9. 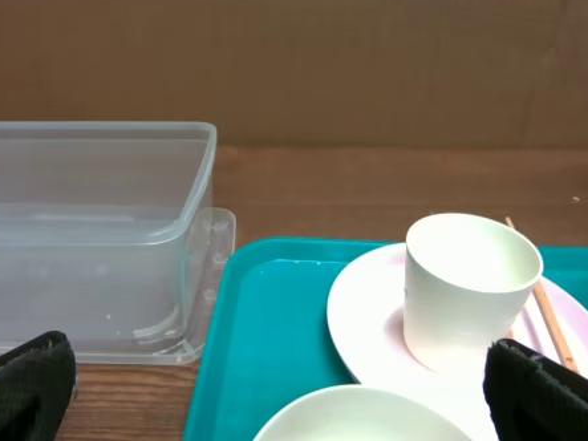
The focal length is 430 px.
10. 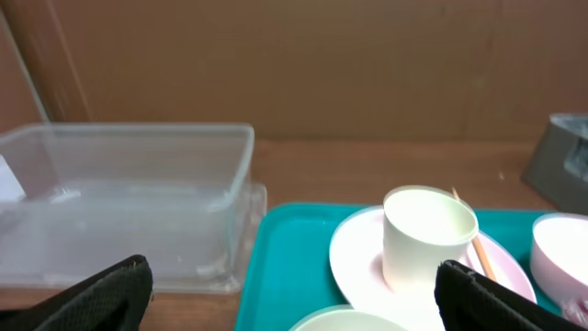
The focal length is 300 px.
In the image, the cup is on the right.
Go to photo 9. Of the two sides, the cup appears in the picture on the right.
